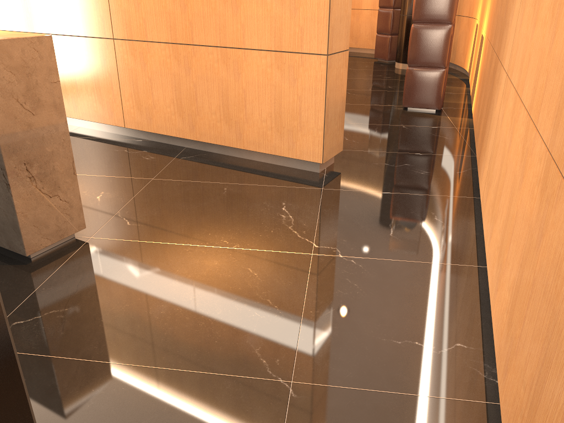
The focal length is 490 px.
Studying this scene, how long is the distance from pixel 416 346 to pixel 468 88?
20.6 ft

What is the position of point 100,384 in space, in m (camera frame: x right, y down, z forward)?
(-0.69, 0.66, 1.86)

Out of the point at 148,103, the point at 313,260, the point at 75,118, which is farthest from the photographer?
the point at 75,118

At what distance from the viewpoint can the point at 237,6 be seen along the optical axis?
3748 millimetres

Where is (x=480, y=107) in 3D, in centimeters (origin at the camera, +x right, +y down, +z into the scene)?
(180, -94, 443)

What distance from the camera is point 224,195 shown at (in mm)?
3550

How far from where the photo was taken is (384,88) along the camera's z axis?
7373 mm

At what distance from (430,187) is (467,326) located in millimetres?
1705

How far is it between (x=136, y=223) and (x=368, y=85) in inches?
212

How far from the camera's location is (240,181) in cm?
380

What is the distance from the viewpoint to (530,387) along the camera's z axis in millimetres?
1289

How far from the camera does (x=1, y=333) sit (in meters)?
0.97

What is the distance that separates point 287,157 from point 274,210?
89 centimetres

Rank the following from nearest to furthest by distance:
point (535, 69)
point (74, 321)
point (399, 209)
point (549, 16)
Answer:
point (549, 16), point (535, 69), point (74, 321), point (399, 209)

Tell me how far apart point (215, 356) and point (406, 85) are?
4823 mm

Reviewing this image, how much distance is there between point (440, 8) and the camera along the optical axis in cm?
549

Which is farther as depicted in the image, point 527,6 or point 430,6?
point 430,6

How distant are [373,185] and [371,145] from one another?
1065mm

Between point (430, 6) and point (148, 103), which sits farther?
point (430, 6)

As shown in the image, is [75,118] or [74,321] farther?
[75,118]

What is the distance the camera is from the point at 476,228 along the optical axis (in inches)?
122

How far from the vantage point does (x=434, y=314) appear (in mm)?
2272

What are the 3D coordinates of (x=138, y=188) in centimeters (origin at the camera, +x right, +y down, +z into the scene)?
(-108, -18, 366)
